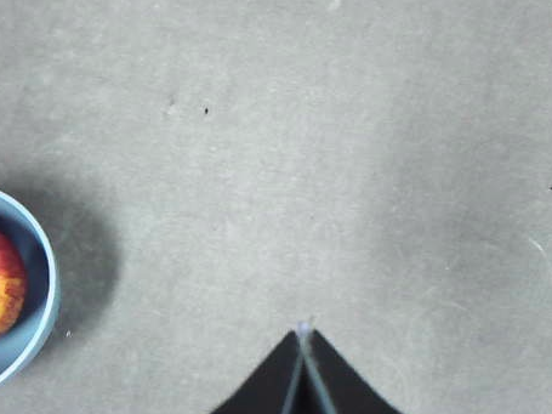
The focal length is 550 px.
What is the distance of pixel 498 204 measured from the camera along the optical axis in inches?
14.66

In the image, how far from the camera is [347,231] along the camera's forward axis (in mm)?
363

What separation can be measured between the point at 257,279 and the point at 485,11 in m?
0.270

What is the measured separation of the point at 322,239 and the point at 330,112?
94mm

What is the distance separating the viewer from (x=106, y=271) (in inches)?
13.73

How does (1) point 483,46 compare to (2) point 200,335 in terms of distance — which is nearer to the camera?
(2) point 200,335

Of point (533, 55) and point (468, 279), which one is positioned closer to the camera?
point (468, 279)

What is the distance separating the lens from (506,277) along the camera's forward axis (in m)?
0.357

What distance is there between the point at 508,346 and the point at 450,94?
0.182 m

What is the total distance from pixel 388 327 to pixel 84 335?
0.189m

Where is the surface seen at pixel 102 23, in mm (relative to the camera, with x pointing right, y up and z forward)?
(-122, 129, 403)

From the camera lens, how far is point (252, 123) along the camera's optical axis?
0.385 m

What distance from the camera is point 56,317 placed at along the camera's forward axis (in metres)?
0.313

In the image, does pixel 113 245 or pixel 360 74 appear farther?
pixel 360 74

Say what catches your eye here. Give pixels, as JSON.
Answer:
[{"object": "blue bowl", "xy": [44, 313]}]

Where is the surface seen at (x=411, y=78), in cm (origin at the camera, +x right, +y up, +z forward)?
(9.9, 9.4, 40.0)

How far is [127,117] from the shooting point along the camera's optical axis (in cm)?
38.2

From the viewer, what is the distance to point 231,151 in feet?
1.239
